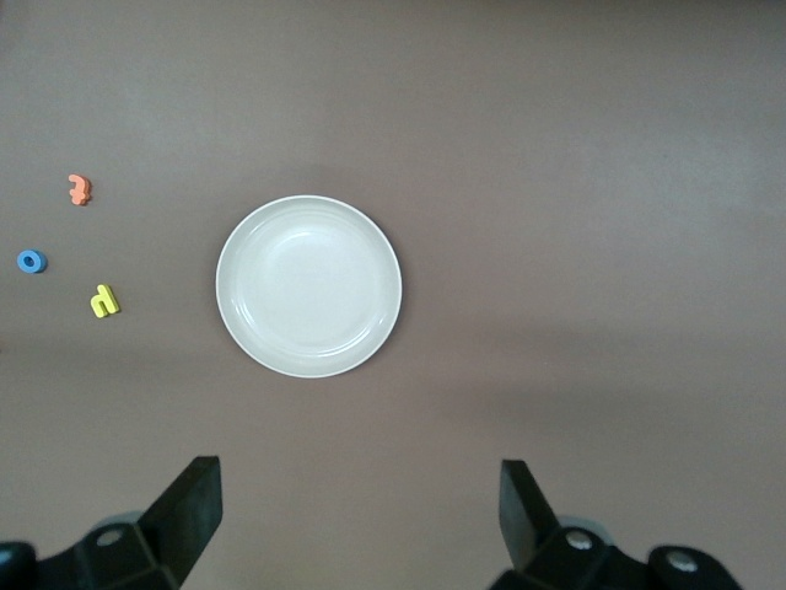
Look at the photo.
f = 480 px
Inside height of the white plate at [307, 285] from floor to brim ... 16 mm
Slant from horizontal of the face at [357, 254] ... 9 degrees
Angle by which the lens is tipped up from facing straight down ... 9 degrees
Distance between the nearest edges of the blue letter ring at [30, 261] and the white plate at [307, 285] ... 192 mm
